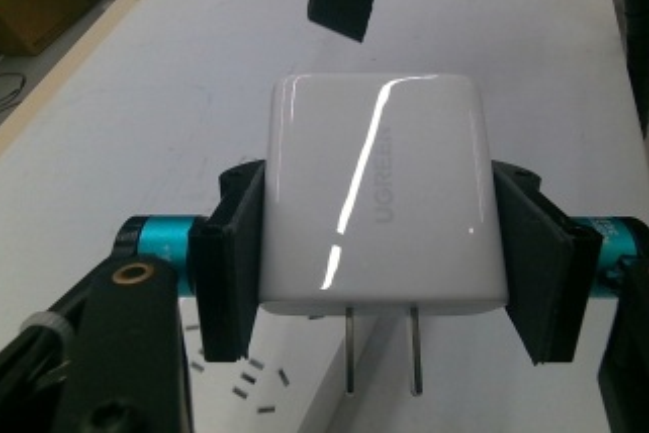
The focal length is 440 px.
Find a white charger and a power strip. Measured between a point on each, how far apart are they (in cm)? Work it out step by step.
White charger: at (381, 245), depth ≈ 8.7 cm
Power strip: at (273, 393), depth ≈ 17.8 cm
Offset across the image ≈ 8.0 cm
Depth offset = 17.8 − 8.7 = 9.1 cm
Distance = √(offset across the image² + depth offset²) = √(8.0² + 9.1²) = 12.1 cm
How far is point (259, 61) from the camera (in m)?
0.384
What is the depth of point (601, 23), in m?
0.304
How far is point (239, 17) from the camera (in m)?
0.444
